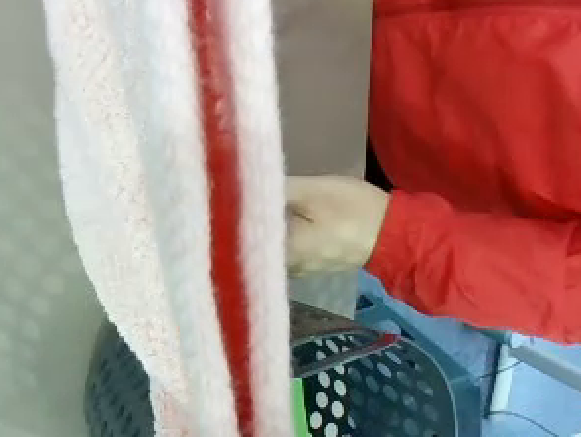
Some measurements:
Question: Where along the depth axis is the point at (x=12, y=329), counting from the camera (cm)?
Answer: Roughly 50.7 centimetres.

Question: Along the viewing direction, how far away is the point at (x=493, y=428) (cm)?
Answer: Roughly 205.8 centimetres.

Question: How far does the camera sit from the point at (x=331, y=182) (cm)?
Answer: Roughly 50.9 centimetres.

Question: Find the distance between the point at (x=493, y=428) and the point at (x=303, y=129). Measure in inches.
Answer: Roughly 68.2 inches.

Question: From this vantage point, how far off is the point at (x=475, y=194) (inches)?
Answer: Roughly 22.7 inches.

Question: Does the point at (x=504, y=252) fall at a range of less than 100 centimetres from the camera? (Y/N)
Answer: Y.

